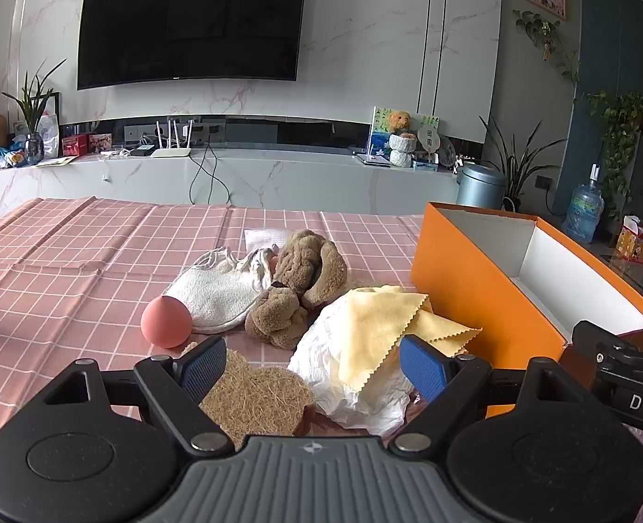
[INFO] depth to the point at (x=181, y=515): 3.9cm.
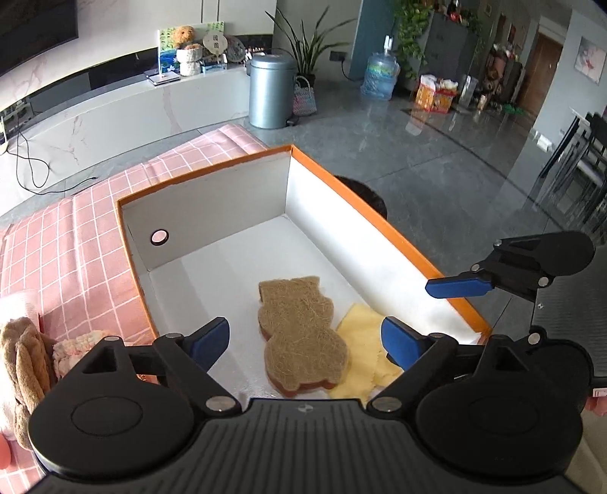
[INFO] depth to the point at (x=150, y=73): 118.1cm.
